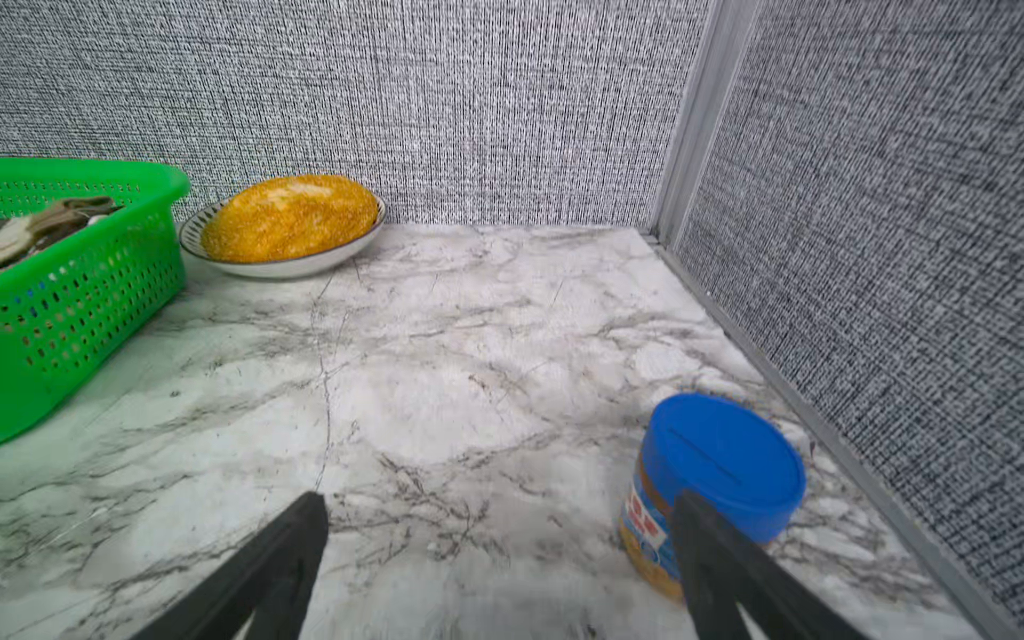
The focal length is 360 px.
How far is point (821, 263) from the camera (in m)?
0.340
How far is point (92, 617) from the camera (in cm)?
16.2
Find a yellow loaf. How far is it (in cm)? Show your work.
Location: (288, 219)
Edges: (281, 177), (294, 257)
Size in the image = √((294 − 281)² + (257 − 177)²) = 81 px
Actual size ≈ 7.7 cm
Depth = focal length × actual size ÷ size in the image = 360 × 7.7 ÷ 81 = 34.2 cm
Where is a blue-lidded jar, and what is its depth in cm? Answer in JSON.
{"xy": [720, 460], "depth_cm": 15.2}
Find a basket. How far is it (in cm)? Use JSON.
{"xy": [83, 288], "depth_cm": 24.4}
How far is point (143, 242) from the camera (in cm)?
28.8
